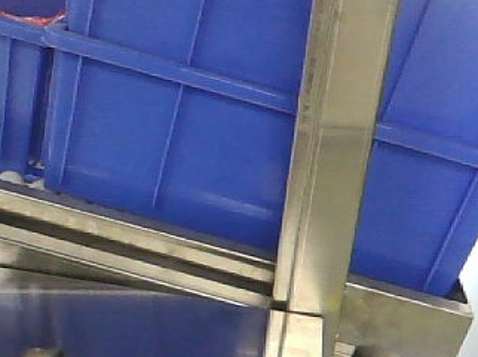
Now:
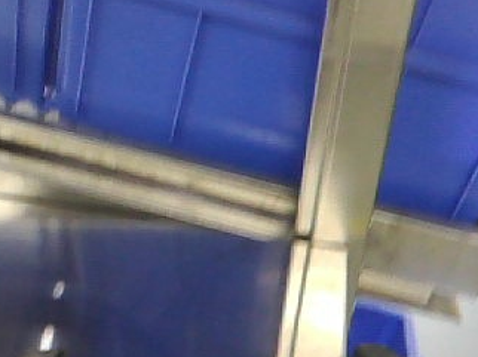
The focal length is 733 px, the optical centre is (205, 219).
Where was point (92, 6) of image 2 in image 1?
[78, 80]
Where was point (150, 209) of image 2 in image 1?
[130, 276]
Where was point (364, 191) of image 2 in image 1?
[338, 262]
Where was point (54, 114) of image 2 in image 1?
[38, 183]
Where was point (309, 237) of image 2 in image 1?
[286, 305]
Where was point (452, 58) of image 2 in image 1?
[421, 134]
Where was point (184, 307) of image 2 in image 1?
out of view
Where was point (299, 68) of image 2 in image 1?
[276, 142]
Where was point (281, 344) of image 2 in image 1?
out of view
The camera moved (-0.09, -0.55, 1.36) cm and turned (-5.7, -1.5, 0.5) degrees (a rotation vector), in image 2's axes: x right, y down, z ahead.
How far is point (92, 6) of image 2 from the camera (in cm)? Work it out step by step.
Match in image 1: (78, 80)
Lens distortion: small
With the camera's turn undone = (78, 80) rotated by (5.7, 1.5, -0.5) degrees = (93, 5)
Shift in x = 93 - 92 = 1 px, too small to triangulate
Depth by eye: about 68.3 cm
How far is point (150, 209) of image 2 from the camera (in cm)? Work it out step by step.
Match in image 1: (130, 276)
Lens distortion: small
With the camera's turn undone = (130, 276) rotated by (5.7, 1.5, -0.5) degrees = (150, 203)
Shift in y = 203 - 209 = -6 px, too small to triangulate
Depth by eye: about 69.1 cm
